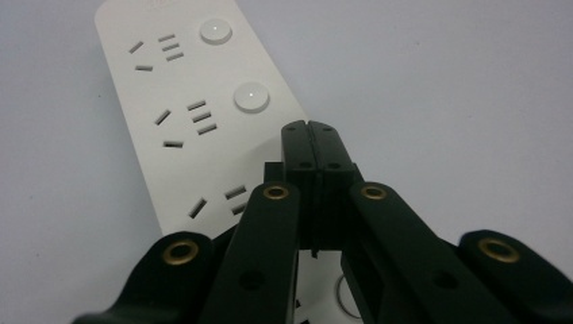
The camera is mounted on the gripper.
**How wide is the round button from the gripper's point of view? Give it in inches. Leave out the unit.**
0.6

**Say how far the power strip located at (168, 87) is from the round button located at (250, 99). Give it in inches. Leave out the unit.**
1.4

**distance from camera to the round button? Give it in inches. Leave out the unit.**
4.8

